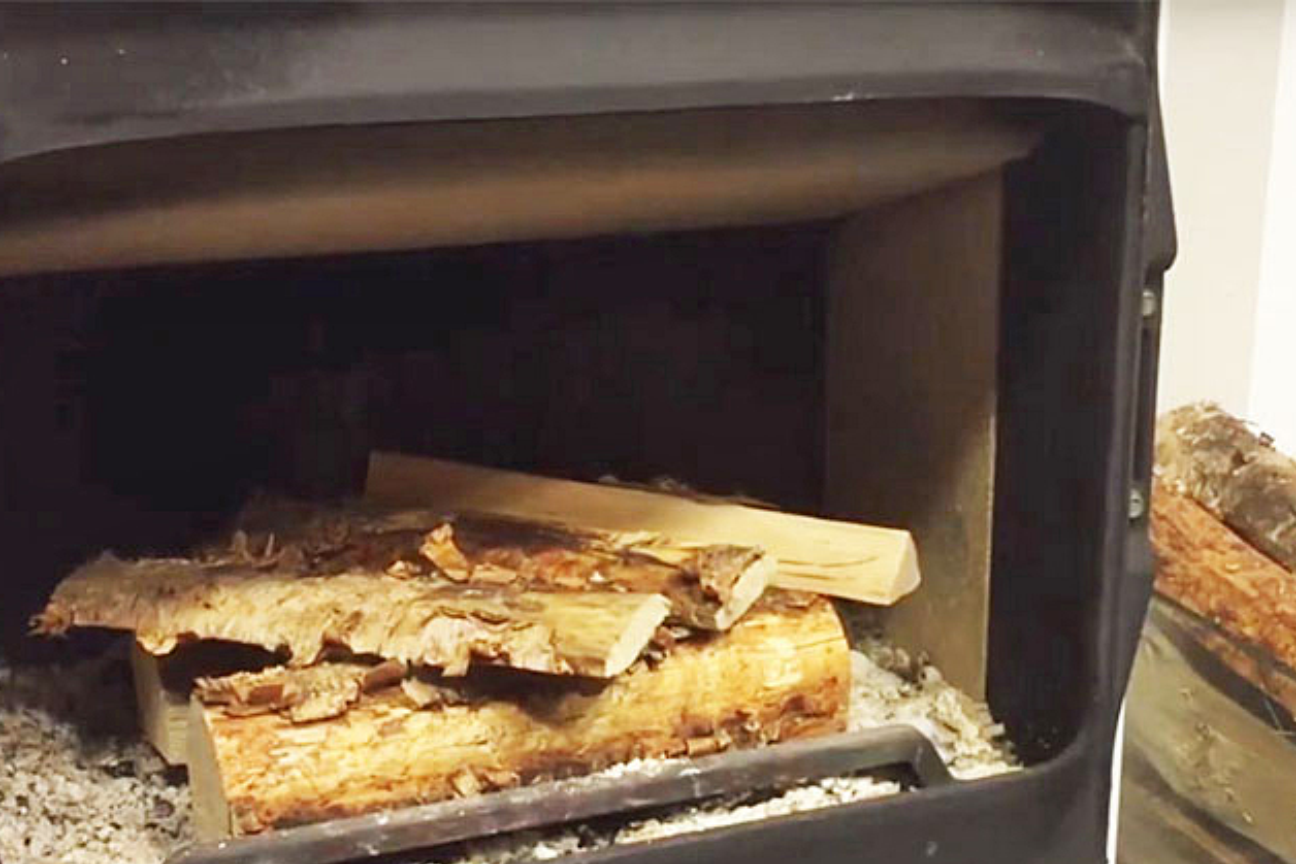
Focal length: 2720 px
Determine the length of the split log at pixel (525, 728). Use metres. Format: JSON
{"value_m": 0.251}
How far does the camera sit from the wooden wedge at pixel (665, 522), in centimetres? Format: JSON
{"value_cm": 111.7}
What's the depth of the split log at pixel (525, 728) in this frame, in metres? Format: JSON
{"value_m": 1.021}
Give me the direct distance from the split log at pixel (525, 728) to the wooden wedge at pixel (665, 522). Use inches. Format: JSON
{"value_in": 5.3}
